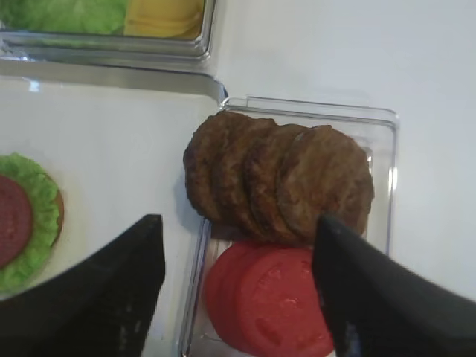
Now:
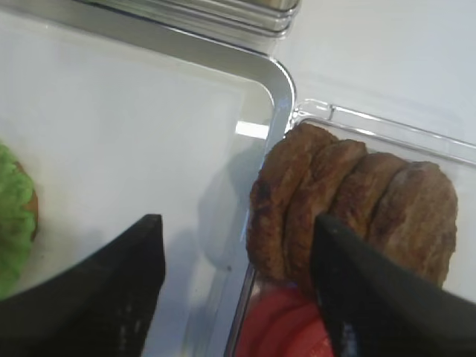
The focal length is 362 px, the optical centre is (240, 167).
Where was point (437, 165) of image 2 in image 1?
[330, 125]
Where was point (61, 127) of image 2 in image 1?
[76, 149]
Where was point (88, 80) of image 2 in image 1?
[92, 114]
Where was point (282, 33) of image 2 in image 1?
[205, 56]
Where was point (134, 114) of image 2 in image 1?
[124, 132]
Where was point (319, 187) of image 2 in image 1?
[231, 148]
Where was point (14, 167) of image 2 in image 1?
[44, 177]
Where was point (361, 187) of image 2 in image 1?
[264, 145]
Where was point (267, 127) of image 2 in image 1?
hidden
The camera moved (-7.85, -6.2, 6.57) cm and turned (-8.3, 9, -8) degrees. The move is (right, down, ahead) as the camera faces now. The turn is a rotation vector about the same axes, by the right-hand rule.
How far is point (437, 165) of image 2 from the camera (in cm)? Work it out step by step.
In image 1: (330, 125)
Lens distortion: small
With the camera's turn undone = (330, 125) rotated by (8.3, -9, 8) degrees = (282, 82)
Shift in x = 282 - 437 = -155 px
Pixels from centre = 282 - 240 = 42 px
Depth = (focal length * move right - pixels from centre * move ahead) / shift = (362 * (-7.85) - 42 * 6.57) / (-155) = (-2841.7 - 275.94) / (-155) = -3117.64 / (-155) = 20.1 cm
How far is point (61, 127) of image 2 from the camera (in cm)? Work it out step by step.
In image 1: (76, 149)
Lens distortion: small
With the camera's turn undone = (76, 149) rotated by (8.3, -9, 8) degrees = (5, 62)
Shift in y = 62 - 127 = -65 px
Pixels from centre = 62 - 167 = -105 px
Depth = (focal length * move down - pixels from centre * move ahead) / shift = (362 * (-6.2) - (-105) * 6.57) / (-65) = (-2244.4 - (-689.85)) / (-65) = -1554.55 / (-65) = 23.9 cm
